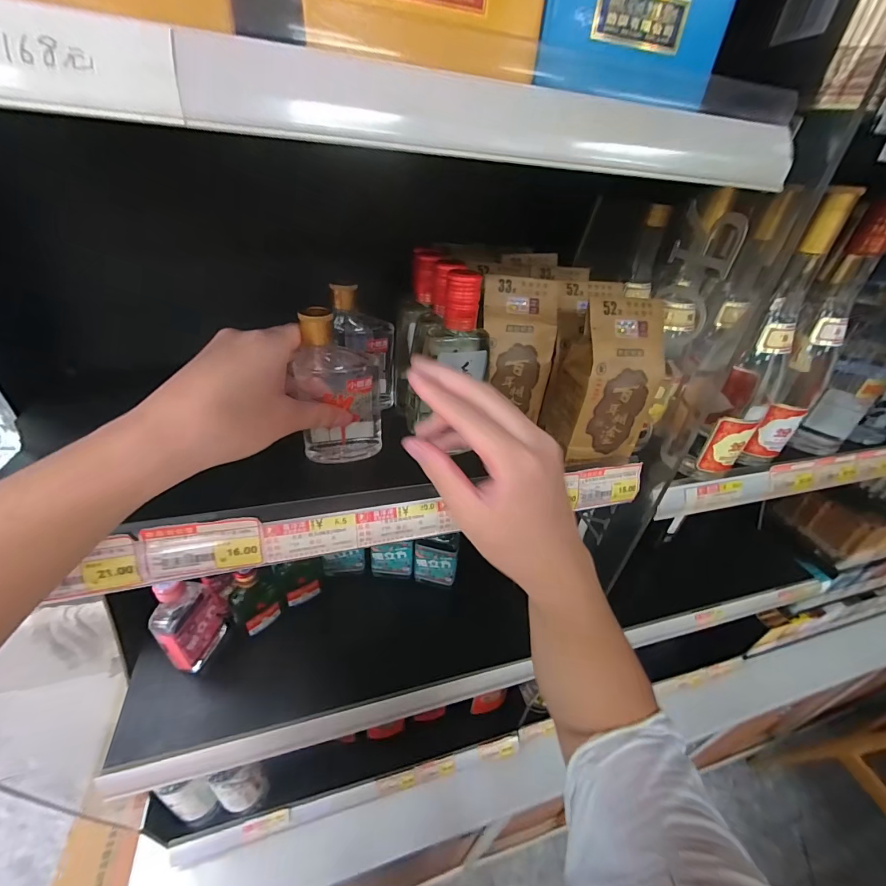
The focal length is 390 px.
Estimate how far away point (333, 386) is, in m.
0.306
